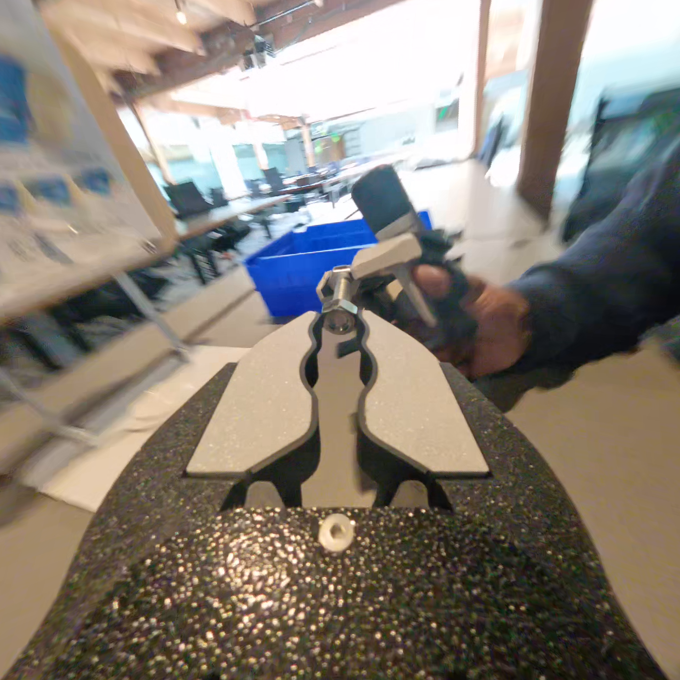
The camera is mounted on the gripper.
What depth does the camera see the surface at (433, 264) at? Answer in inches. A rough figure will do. 7 in
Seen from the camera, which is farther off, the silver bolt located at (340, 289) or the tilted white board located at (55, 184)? The tilted white board
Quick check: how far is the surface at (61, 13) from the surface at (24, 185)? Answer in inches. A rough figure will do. 242 in
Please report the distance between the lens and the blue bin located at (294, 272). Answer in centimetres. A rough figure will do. 42 cm
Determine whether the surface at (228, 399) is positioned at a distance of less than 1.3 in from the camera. No
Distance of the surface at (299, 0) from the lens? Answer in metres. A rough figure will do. 4.36 m
